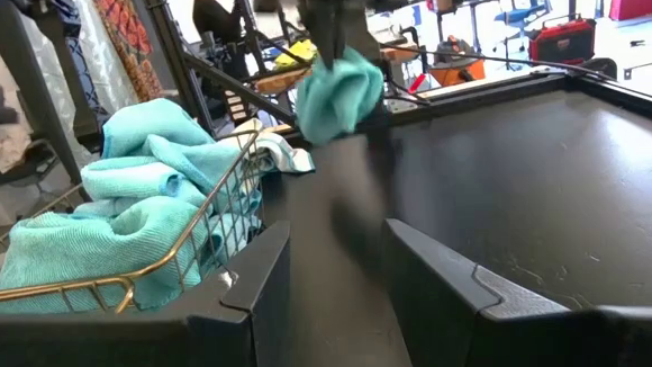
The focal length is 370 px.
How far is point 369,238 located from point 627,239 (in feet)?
0.742

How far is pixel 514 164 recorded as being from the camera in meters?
0.478

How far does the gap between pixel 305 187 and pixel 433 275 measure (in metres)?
0.502

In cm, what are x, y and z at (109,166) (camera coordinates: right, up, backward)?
(-19.1, 1.5, -31.3)

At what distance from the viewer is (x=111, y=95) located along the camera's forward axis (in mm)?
3471

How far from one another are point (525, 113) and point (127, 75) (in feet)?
12.825

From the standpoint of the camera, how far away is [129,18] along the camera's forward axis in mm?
4004

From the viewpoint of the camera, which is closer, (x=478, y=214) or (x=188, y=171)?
(x=188, y=171)

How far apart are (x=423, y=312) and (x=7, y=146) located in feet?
14.838

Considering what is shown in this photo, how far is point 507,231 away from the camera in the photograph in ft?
1.185

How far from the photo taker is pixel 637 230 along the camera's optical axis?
1.053 feet

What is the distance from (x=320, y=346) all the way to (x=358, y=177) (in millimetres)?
307

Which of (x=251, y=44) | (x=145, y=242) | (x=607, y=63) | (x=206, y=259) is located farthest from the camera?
(x=251, y=44)

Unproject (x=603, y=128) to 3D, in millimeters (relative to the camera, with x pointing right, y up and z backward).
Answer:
(380, 75, -508)

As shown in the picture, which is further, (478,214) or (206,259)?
(478,214)

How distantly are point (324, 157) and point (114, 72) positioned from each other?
3665mm

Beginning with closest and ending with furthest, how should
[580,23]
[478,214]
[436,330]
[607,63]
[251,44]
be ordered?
[436,330]
[478,214]
[607,63]
[251,44]
[580,23]

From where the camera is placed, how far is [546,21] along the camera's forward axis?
3.838 metres

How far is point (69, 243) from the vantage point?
9.35 inches

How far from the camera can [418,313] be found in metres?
0.083

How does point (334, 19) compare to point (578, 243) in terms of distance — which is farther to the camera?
point (334, 19)

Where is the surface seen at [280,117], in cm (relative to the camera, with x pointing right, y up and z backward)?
(-9.7, 13.9, -76.9)

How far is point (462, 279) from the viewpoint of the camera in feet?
0.231
